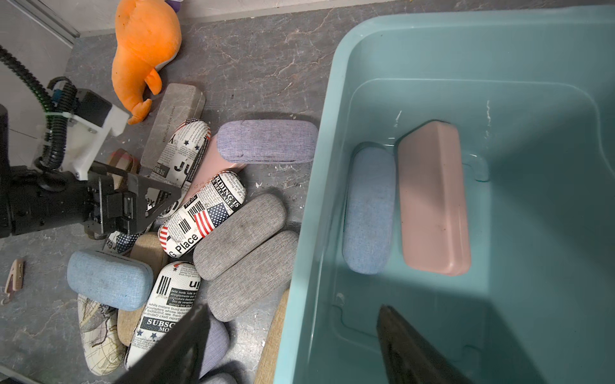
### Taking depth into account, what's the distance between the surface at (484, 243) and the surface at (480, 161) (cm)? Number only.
10.2

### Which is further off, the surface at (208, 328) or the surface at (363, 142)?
surface at (363, 142)

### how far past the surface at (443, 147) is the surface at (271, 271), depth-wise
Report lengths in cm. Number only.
5.8

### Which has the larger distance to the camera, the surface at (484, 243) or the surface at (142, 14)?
surface at (142, 14)

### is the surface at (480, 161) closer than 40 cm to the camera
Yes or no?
yes

